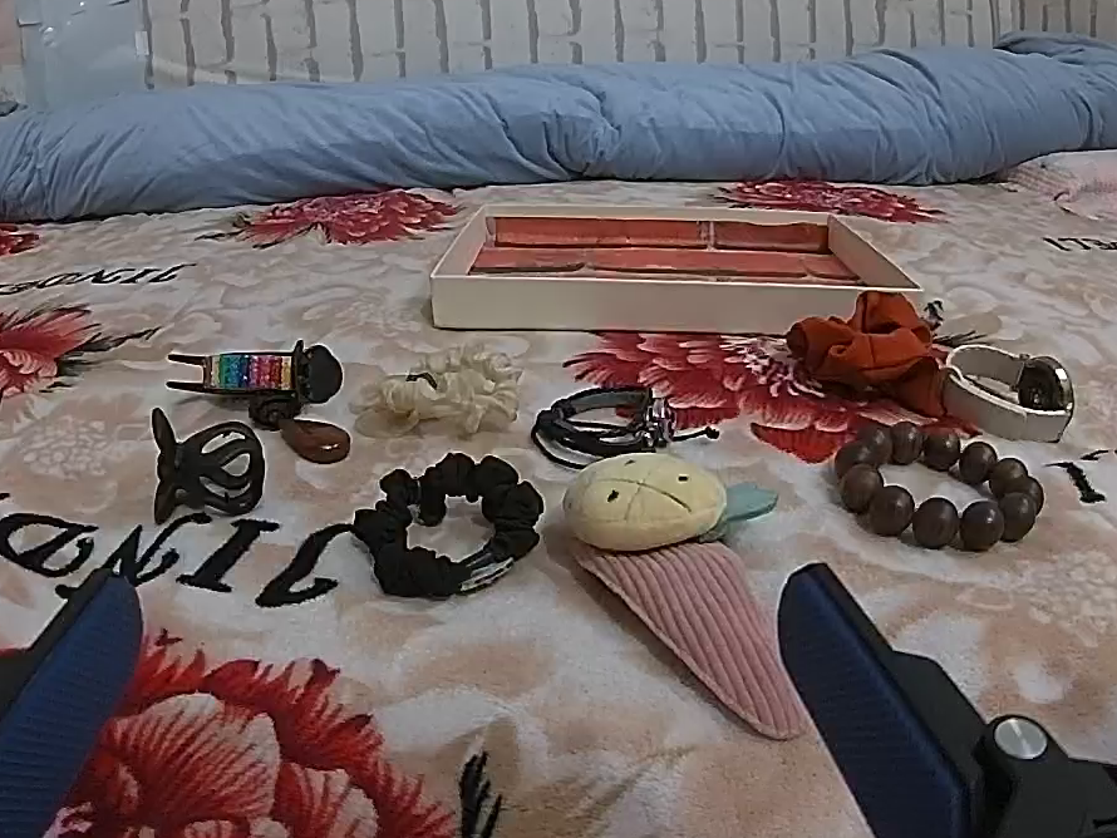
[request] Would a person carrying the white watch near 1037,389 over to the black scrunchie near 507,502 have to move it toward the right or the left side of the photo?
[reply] left
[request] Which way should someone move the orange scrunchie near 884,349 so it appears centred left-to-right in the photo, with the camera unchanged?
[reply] left
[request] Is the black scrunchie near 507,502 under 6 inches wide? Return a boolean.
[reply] true
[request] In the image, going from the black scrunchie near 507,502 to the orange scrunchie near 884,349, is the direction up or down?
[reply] up
